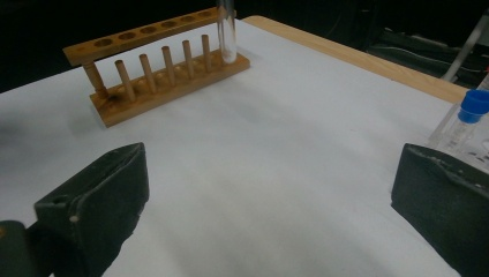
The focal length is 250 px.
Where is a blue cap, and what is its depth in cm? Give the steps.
Location: (474, 106)
Edges: (473, 90), (473, 122)
Apparent size = 122 - 90 = 32 px
Actual size ≈ 2.3 cm
Depth = focal length * actual size / apparent size = 250 * 2.3 / 32 = 18.0 cm
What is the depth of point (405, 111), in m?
0.339
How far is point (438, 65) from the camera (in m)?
1.577
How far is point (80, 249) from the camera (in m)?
0.058
